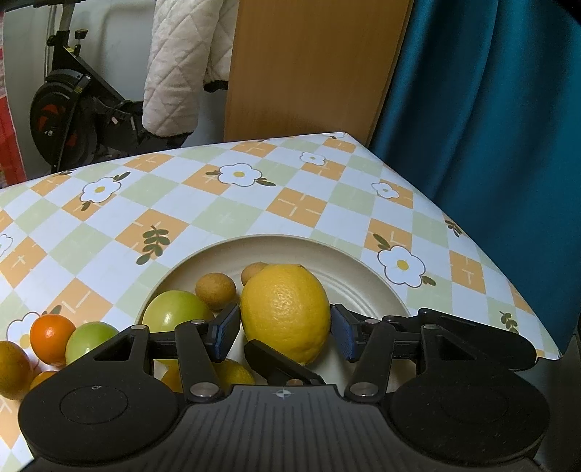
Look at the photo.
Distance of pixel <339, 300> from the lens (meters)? 0.210m.
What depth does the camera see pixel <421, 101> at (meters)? 0.421m.
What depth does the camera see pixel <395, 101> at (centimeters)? 44.7cm.
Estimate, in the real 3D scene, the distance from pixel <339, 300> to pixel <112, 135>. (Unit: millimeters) 1064mm.
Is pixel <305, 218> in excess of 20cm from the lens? Yep.
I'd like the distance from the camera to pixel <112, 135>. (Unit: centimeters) 84.2cm.
